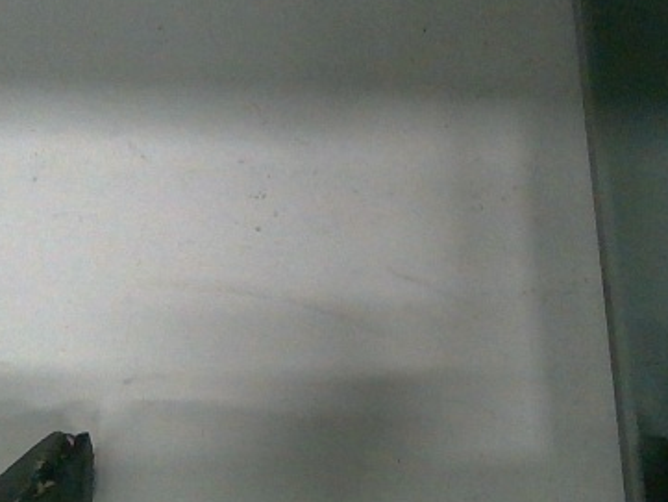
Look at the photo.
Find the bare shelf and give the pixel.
(173, 191)

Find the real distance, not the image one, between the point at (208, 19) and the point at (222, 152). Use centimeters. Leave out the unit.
2.4

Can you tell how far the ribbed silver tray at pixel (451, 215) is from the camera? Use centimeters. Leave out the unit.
no ribbed silver tray visible

